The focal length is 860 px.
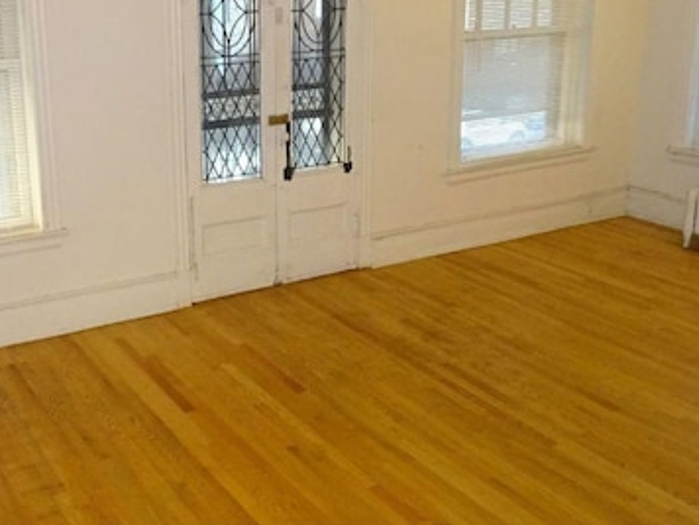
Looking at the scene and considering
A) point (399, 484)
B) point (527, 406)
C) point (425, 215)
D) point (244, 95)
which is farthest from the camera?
point (425, 215)

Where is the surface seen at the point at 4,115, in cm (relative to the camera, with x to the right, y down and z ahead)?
(-179, -76, 423)

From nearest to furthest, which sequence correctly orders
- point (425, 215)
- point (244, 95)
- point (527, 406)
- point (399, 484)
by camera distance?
point (399, 484)
point (527, 406)
point (244, 95)
point (425, 215)

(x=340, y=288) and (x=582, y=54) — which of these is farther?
(x=582, y=54)

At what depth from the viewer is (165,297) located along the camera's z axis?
16.4ft

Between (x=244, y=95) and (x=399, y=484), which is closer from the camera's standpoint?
(x=399, y=484)

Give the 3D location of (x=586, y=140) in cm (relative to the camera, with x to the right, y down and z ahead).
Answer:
(177, -93, 673)

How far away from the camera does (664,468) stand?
367cm

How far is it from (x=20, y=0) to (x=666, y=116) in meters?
4.85

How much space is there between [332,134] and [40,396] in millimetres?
2472

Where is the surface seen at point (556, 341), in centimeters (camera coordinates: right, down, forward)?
(110, 41, 482)

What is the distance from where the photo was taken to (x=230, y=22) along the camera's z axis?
15.8 feet

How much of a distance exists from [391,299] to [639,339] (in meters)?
1.38

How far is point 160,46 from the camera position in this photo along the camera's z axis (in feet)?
15.0

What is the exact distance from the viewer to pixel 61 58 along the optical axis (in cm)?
425

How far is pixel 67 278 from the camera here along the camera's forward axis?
181 inches

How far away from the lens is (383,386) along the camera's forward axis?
4.24 meters

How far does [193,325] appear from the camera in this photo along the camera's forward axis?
4827mm

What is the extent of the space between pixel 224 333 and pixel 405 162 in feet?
6.03

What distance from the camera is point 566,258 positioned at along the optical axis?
20.1 feet

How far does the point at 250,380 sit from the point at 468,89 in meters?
2.86

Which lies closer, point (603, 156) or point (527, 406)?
point (527, 406)

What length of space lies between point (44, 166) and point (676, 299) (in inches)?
150
